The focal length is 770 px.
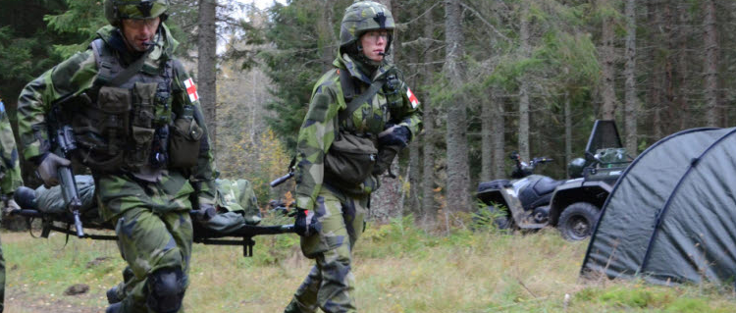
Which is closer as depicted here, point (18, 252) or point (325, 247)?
point (325, 247)

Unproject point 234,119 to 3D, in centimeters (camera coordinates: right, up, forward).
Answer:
(-768, 213, 4360)

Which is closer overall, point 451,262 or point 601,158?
point 451,262

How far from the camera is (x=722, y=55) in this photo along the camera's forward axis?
29908 millimetres

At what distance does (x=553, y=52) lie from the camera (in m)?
14.9

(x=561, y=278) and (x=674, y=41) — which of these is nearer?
(x=561, y=278)

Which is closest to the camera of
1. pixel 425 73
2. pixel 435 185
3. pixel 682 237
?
pixel 682 237

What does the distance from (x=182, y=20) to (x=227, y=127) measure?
21.7 m

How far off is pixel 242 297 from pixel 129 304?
419 centimetres

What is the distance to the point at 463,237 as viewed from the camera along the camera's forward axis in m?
11.0

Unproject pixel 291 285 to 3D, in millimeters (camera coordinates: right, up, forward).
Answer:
(-926, -1562, 9257)

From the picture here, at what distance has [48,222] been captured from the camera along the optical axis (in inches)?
219

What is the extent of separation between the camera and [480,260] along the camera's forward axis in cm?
946

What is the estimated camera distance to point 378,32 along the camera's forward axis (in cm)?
535

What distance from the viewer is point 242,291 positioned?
919 cm

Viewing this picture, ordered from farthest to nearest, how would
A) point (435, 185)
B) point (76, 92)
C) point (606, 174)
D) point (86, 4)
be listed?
point (435, 185) → point (86, 4) → point (606, 174) → point (76, 92)

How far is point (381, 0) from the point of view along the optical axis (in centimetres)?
1106

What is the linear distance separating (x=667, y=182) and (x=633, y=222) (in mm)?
609

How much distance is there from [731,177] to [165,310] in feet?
20.8

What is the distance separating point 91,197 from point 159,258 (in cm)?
94

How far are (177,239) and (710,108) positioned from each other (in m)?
20.4

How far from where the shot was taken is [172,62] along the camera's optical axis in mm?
4892

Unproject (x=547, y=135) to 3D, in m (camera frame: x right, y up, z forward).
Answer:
(7.61, 0.87, 33.04)
